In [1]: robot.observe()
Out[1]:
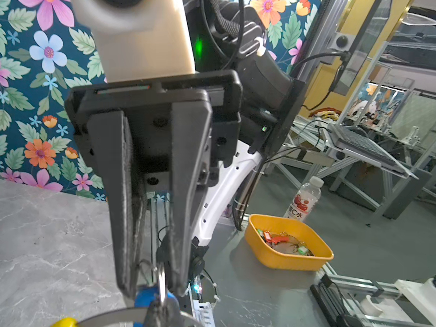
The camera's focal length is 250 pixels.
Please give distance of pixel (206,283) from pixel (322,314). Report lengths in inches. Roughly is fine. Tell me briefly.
About 12 in apart.
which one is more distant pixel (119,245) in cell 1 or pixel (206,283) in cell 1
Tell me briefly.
I'd go with pixel (206,283) in cell 1.
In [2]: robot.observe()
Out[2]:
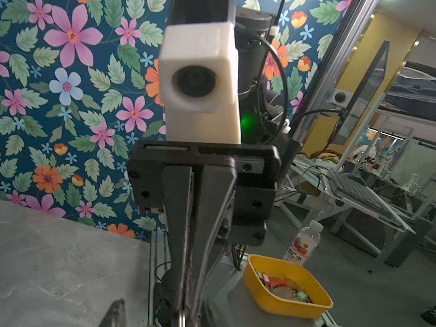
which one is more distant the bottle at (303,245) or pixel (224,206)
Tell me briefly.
That would be the bottle at (303,245).
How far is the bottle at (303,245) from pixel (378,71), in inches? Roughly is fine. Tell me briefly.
Best guess: 21 in.
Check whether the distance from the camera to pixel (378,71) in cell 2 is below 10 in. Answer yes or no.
No
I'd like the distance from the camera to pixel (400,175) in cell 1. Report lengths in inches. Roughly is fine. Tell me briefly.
Estimated at 27 in.
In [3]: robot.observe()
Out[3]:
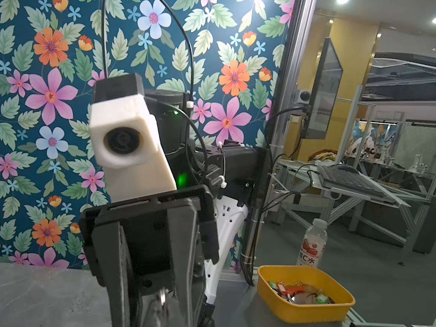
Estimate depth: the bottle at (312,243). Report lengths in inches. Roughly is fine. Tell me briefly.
Roughly 36 in from the viewpoint.
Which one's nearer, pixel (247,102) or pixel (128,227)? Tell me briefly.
Pixel (128,227) is the nearer one.
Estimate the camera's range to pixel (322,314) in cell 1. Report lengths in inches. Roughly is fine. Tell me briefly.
About 26 in from the camera.
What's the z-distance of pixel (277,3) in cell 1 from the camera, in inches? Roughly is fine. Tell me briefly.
Around 26 in.
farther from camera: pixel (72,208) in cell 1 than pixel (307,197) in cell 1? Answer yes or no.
No
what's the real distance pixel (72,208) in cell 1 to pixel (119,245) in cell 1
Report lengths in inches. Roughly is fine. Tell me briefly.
About 24 in, straight-line.
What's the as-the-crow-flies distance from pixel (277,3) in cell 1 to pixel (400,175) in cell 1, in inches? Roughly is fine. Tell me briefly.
They're about 19 in apart.
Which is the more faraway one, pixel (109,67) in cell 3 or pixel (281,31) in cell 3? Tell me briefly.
It would be pixel (281,31) in cell 3.
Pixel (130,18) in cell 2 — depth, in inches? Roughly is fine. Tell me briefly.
Its depth is about 23 in.
